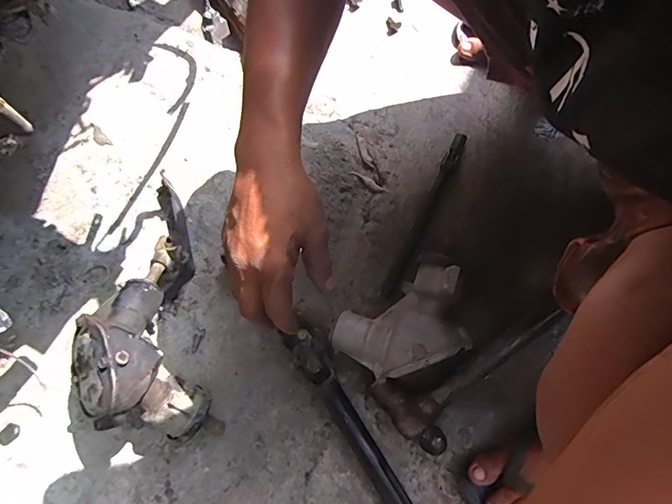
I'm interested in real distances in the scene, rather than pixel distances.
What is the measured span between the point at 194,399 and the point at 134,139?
1.341 ft

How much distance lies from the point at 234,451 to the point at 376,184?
40.8cm

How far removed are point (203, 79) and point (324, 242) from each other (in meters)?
0.457

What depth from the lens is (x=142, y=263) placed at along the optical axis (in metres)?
0.598

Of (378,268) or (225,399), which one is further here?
(378,268)

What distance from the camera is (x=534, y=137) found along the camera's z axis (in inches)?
24.97

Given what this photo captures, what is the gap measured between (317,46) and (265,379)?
390 millimetres

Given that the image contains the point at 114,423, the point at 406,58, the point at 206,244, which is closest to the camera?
the point at 114,423

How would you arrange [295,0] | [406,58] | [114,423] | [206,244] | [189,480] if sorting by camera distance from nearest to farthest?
[295,0] < [114,423] < [189,480] < [206,244] < [406,58]

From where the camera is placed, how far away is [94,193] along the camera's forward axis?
638 millimetres

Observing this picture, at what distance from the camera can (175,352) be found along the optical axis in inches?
22.07

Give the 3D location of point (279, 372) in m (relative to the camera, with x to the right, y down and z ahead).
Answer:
(-0.072, 0.154, 0.546)

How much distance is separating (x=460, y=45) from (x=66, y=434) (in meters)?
0.776

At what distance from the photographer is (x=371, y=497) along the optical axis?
0.537m

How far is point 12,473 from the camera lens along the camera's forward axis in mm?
534

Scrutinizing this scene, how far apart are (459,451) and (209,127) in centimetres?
57.5

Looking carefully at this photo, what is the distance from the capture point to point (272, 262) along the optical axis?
12.93 inches

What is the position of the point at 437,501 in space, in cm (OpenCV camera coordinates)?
(12.6, 31.0, 53.3)

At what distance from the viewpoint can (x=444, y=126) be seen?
64.9cm

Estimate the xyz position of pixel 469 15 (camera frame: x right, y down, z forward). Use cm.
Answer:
(12.7, -22.4, 40.7)

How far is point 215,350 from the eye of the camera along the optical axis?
0.562 m

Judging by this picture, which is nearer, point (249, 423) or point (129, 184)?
point (249, 423)

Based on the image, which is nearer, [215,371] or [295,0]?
[295,0]
